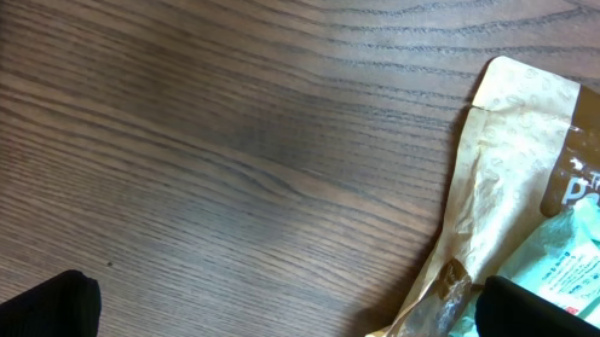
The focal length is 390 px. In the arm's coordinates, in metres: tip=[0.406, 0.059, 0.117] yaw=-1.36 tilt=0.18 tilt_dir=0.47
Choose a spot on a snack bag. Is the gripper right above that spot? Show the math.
Snack bag: at (559, 147)
Spot straight below the gripper: (291, 155)
Offset right in the image: about 0.130 m
Offset up in the image: about 0.012 m
Image right, in the arm's axes = (cos(yaw), sin(yaw)) = (cos(-1.36), sin(-1.36)) = (0.209, -0.978)
Image up, in the arm's axes = (-sin(yaw), cos(yaw)) = (0.978, 0.209)
Move = offset right * image right + offset up * image up = 0.130 * (0.209, -0.978) + 0.012 * (0.978, 0.209) = (0.039, -0.125) m
Goal = tip + move = (0.406, 0.059) + (0.039, -0.125) = (0.445, -0.066) m
Distance to move = sqrt(0.039^2 + (-0.125)^2) = 0.131 m
Lined up (within 0.02 m)? 0.131 >= 0.02, so no
